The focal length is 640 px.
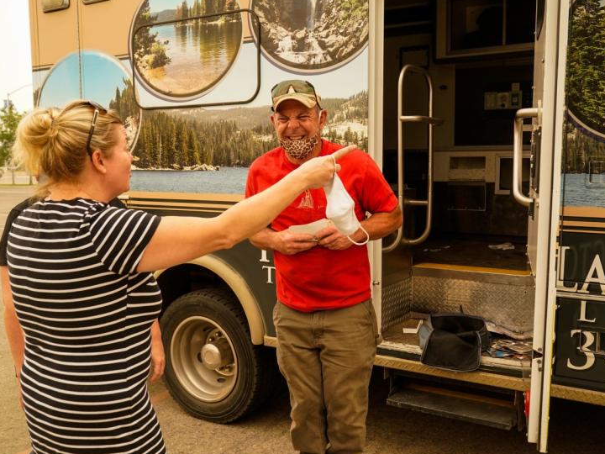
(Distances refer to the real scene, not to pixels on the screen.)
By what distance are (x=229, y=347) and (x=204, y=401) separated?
389mm

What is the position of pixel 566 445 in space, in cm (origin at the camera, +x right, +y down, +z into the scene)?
(148, 122, 353)

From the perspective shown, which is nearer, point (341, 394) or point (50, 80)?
point (341, 394)

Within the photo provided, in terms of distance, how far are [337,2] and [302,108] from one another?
0.75 meters

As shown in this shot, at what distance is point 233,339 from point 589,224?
211 centimetres

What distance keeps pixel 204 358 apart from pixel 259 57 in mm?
1861

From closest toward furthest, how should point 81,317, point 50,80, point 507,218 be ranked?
point 81,317 < point 50,80 < point 507,218

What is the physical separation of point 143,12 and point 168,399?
2558 mm

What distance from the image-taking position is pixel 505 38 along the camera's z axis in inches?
212

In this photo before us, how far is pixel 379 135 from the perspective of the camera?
125 inches

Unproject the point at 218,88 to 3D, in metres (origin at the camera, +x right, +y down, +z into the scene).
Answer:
(-0.47, -0.79, 3.68)

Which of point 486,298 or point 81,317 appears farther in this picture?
point 486,298

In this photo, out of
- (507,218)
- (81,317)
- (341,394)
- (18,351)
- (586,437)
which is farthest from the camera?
(507,218)

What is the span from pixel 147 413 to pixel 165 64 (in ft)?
8.46

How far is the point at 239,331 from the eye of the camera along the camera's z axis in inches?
149

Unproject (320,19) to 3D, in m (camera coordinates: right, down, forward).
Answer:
(0.09, -1.04, 3.24)

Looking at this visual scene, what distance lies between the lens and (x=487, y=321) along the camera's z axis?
3.69 m

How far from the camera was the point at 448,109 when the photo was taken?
6071mm

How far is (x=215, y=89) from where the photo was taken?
12.1 ft

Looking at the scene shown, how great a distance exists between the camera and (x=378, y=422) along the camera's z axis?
3919mm

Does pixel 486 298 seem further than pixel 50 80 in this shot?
No

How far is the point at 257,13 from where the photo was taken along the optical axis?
136 inches

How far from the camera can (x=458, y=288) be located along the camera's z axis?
3830 millimetres
